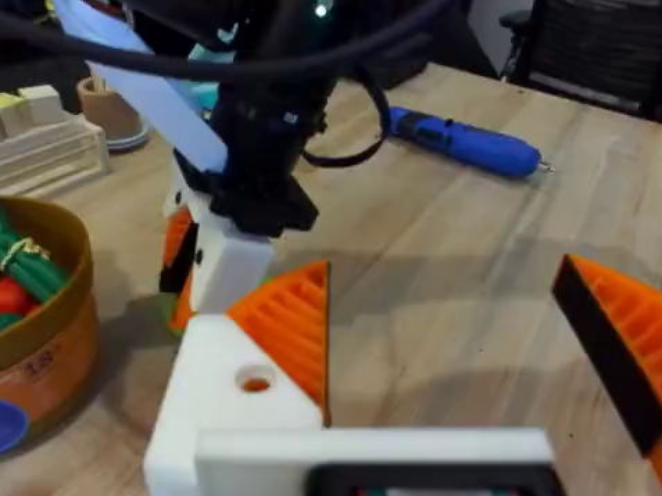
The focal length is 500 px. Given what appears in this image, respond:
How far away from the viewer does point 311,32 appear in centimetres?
23.5

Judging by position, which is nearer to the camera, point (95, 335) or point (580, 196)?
point (95, 335)

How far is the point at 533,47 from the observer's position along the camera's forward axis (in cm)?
165.0

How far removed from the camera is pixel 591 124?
0.793 metres

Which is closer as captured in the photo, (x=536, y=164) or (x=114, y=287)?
(x=114, y=287)

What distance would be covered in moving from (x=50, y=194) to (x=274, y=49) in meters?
0.351

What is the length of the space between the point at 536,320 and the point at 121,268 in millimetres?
349

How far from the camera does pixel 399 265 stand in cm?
46.3

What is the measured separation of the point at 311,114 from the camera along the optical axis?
27.7 centimetres

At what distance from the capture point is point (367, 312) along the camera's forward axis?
16.09 inches

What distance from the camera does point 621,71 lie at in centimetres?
153.5

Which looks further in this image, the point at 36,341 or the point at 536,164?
the point at 536,164

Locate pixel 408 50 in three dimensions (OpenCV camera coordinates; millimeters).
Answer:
(127, -325, 837)

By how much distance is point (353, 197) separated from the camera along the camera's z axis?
549 millimetres

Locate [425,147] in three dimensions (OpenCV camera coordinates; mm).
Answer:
(123, -131, 666)

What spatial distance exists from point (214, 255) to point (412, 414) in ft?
0.557

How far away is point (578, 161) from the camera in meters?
0.681

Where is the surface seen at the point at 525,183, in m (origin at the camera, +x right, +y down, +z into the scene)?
(0.233, -0.077, 0.615)

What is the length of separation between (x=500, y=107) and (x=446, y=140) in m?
0.246

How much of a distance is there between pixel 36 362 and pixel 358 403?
7.65 inches

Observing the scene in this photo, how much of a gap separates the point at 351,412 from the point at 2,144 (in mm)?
397

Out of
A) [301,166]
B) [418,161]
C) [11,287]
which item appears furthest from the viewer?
[418,161]

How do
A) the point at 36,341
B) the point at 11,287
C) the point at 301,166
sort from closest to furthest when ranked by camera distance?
the point at 36,341, the point at 11,287, the point at 301,166
